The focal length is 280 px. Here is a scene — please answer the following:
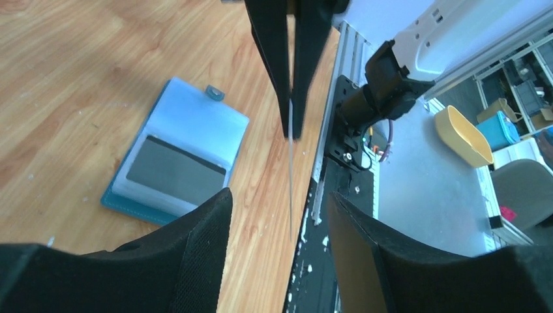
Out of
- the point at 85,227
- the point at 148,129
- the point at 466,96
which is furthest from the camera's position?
the point at 466,96

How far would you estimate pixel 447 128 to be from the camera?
2.199ft

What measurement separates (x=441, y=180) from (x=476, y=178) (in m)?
0.200

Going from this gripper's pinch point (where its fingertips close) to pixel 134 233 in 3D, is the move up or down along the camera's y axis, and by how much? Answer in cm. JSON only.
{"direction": "down", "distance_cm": 4.5}

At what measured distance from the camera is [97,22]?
11.92 inches

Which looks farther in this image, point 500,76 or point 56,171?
point 500,76

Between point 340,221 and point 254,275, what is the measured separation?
20.0cm

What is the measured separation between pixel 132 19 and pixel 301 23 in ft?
0.972

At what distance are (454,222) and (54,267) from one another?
2.169ft

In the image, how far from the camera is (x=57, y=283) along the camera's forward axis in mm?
38

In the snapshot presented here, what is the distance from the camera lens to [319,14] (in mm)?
123

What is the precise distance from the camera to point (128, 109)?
11.14 inches

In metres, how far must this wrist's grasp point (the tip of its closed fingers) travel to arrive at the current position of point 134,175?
0.157

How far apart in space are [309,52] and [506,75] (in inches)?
203.14

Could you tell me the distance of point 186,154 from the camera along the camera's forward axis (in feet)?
0.927

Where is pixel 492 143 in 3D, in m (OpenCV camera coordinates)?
(2.551, -0.197, 3.375)

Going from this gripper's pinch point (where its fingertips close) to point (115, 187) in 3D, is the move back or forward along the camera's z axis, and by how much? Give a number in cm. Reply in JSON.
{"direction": "forward", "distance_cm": 8.5}

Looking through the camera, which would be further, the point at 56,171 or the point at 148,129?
the point at 148,129

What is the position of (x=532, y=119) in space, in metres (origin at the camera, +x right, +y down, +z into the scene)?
(3.228, -0.511, 3.579)

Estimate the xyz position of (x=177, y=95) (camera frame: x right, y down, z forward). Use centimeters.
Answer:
(-11.1, -6.8, 29.8)

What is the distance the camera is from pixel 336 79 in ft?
1.763

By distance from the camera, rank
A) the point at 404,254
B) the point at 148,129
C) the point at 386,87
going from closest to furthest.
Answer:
the point at 404,254
the point at 148,129
the point at 386,87

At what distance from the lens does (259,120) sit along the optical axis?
378mm

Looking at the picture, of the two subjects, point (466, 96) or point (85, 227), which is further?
point (466, 96)

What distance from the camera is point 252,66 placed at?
416 mm

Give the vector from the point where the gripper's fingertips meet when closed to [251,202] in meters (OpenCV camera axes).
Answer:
(-0.033, 0.030, 0.170)

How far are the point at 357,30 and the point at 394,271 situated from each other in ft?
2.403
